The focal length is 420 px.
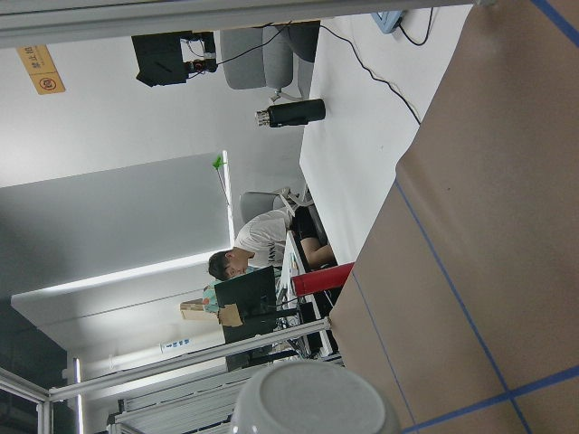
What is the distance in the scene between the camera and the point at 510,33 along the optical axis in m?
0.465

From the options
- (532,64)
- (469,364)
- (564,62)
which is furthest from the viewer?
(469,364)

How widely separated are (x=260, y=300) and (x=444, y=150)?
1.779m

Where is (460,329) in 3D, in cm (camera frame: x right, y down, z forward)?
(27.8, 18.6, 68.3)

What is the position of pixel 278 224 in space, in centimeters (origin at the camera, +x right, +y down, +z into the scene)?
(-8.5, 6.2, 286.5)

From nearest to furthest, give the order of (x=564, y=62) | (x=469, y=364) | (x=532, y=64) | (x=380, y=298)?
(x=564, y=62), (x=532, y=64), (x=469, y=364), (x=380, y=298)

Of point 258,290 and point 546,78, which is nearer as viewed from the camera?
point 546,78

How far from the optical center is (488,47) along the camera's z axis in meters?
0.501

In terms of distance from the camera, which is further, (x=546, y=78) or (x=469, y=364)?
(x=469, y=364)

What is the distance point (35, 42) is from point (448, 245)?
0.598m

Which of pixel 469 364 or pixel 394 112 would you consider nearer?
pixel 469 364

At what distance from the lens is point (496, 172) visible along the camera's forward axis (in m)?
0.533

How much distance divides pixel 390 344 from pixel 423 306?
23.6 cm

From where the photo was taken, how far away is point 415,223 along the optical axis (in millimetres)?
753

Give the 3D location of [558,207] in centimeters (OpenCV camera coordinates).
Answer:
(29.0, -0.9, 45.2)

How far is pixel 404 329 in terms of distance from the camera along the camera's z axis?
0.888 metres

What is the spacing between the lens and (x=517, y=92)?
1.552 ft

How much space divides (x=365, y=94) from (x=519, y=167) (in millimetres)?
639

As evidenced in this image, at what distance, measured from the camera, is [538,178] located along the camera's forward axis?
1.545 ft

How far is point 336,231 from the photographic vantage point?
4.984 ft

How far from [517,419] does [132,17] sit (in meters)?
0.689

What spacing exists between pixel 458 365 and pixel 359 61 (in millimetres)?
753

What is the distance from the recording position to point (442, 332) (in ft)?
2.424
